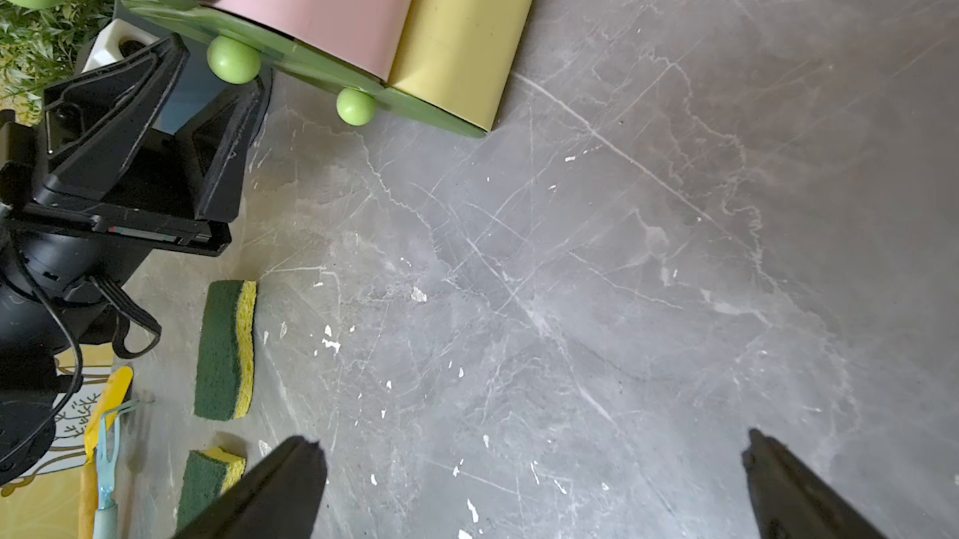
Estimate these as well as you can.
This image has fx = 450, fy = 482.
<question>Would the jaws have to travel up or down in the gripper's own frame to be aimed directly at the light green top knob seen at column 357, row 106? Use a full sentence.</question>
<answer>To aim directly at the light green top knob seen at column 357, row 106, the end effector must shift, in its own frame, up.</answer>
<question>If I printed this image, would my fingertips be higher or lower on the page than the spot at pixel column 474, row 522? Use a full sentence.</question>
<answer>The fingertips are higher in the image.</answer>
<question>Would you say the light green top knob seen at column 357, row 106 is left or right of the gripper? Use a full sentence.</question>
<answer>The lateral correction needed for the light green top knob seen at column 357, row 106 is to the left.</answer>
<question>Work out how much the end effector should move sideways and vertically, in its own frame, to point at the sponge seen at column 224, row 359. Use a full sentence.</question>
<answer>The alignment correction needed for the sponge seen at column 224, row 359 in the end effector's frame is 0.259 m to the left and 0.196 m down.</answer>
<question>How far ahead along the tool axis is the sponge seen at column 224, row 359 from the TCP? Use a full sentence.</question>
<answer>To be level with the sponge seen at column 224, row 359, the gripper must still advance 0.227 m.</answer>
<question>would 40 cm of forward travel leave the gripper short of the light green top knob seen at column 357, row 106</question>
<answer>no</answer>
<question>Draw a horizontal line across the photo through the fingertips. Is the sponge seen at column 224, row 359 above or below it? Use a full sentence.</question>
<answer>In the photo, the sponge seen at column 224, row 359 is above the fingertips.</answer>
